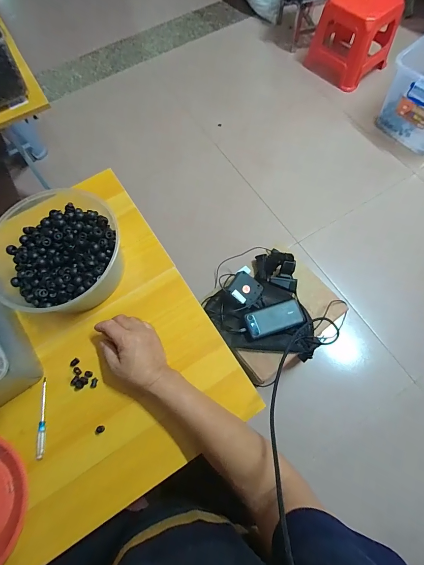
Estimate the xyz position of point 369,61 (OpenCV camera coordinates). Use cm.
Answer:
(79.5, -111.8, 152.4)

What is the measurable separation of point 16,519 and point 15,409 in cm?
15.2

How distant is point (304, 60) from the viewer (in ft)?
5.585

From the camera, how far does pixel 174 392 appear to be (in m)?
0.449

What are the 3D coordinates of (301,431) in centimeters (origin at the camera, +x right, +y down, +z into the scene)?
(28.1, 46.9, 95.0)

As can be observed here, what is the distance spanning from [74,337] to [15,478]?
221mm

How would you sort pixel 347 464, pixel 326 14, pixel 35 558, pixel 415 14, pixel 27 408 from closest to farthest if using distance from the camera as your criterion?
pixel 35 558 < pixel 27 408 < pixel 347 464 < pixel 326 14 < pixel 415 14

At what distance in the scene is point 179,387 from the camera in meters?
0.461

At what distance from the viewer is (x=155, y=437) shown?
1.568 feet

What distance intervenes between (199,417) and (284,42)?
2.149 meters

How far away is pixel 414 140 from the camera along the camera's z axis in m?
1.361

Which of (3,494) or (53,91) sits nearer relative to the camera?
(3,494)

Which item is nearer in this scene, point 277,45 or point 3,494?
point 3,494

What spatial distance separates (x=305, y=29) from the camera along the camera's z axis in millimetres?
1680

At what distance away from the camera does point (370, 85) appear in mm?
1543

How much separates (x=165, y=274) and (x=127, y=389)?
0.215 m

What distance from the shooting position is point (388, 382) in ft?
3.217

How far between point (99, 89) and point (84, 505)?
1839mm

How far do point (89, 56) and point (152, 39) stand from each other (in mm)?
415

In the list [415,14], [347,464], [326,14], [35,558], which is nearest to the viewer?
[35,558]

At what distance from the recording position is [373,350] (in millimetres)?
1050

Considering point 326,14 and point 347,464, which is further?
point 326,14

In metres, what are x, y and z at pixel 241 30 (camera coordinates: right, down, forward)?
(0.184, -1.559, 1.860)
